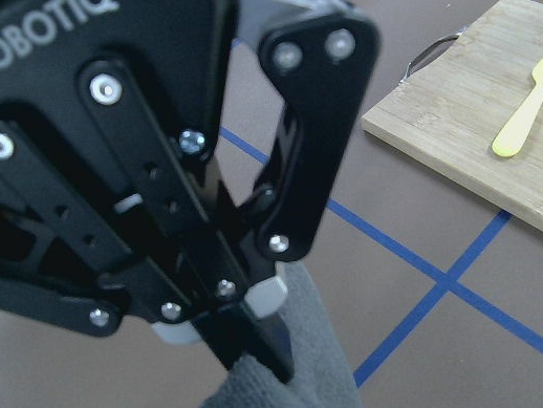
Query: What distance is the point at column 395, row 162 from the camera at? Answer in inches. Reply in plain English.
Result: That's 18.2 in.
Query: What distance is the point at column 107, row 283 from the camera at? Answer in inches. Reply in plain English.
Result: That's 5.1 in.
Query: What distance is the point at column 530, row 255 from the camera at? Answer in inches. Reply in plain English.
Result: That's 14.9 in.
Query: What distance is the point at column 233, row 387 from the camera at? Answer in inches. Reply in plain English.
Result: That's 6.0 in.
